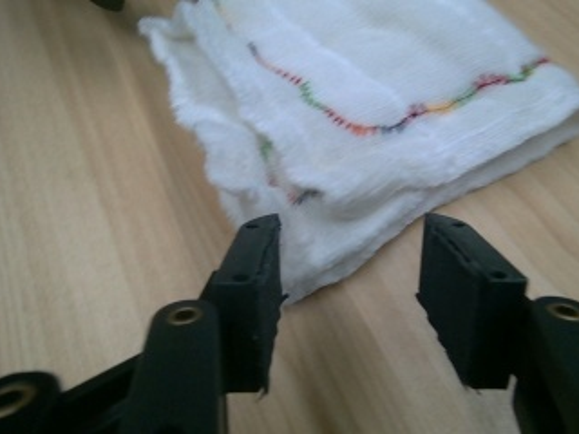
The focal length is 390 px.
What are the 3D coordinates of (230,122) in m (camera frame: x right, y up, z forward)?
(-0.021, 0.035, 0.146)

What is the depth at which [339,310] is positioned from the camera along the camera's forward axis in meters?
0.131

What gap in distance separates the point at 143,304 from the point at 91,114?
0.288 feet

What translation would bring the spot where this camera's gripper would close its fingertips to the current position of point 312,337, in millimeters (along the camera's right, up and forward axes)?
(-10, -32, 15)

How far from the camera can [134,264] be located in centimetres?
13.8

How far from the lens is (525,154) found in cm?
15.5

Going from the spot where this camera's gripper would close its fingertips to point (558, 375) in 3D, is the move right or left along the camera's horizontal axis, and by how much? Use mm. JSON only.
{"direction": "right", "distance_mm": 20}

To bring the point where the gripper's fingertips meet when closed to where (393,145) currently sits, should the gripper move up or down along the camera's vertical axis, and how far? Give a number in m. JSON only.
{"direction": "up", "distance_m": 0.032}

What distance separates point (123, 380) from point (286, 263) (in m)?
0.067

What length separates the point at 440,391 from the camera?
0.389 ft

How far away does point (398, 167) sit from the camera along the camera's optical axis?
13.4 centimetres

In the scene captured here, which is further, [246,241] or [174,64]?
[174,64]

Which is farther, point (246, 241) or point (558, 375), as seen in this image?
point (246, 241)

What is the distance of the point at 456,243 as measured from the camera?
0.261ft

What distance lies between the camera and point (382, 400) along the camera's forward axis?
0.118 meters

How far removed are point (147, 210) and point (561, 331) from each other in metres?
0.132

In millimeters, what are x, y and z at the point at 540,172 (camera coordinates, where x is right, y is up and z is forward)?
(105, 19, 157)

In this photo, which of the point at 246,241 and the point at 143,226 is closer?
the point at 246,241

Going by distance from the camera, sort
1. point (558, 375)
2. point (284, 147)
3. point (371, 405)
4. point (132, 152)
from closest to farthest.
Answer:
point (558, 375) < point (371, 405) < point (284, 147) < point (132, 152)

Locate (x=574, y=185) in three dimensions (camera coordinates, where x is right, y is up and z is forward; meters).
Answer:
(0.118, 0.013, 0.153)

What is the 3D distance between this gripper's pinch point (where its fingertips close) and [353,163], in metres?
0.035

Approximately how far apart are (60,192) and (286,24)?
11.2cm

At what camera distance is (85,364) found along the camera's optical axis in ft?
0.405

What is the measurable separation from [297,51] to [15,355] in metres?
0.144

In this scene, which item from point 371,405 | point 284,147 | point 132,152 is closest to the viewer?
point 371,405

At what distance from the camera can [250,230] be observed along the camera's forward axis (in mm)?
94

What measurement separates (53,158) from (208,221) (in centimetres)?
6.8
